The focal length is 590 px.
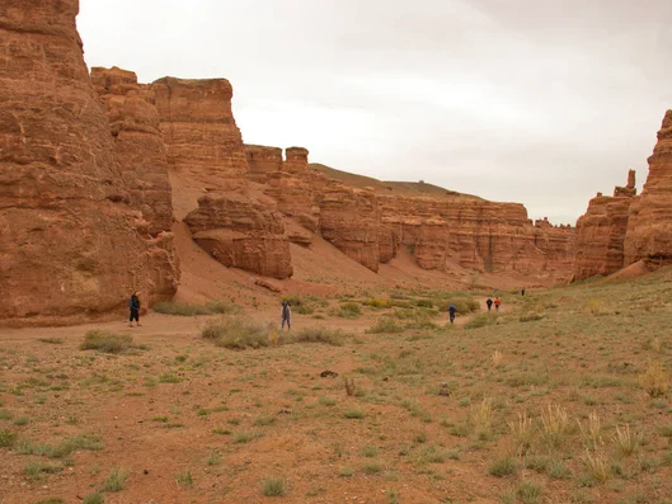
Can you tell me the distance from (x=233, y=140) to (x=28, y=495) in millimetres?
42364

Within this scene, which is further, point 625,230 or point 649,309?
point 625,230

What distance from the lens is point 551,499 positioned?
626 cm

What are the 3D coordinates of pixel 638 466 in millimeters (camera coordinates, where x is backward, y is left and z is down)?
(-6859, -3528, 2506)

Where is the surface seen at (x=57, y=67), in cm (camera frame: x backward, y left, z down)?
(-1935, 912, -604)

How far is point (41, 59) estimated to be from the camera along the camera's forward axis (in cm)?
1893

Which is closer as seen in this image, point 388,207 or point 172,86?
point 172,86

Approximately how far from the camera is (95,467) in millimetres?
7175

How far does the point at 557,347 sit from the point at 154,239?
17.3 meters

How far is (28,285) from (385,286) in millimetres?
39159

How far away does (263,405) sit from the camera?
10768 mm

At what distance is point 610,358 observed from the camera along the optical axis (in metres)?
12.9

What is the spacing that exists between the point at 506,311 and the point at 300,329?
15.4m

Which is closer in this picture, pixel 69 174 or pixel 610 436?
pixel 610 436

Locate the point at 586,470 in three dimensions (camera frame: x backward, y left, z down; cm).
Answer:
(-700, -298, 260)

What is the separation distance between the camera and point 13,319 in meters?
16.8

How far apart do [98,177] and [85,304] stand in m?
4.37

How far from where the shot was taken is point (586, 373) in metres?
11.8

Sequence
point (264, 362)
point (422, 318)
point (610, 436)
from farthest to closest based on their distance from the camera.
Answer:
point (422, 318) > point (264, 362) > point (610, 436)

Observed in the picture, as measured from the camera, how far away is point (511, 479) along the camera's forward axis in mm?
7011

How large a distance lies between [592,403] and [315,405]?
477cm

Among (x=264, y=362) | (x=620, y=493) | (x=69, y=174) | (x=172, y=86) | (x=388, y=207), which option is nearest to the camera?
(x=620, y=493)

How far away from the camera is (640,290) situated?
32444 mm
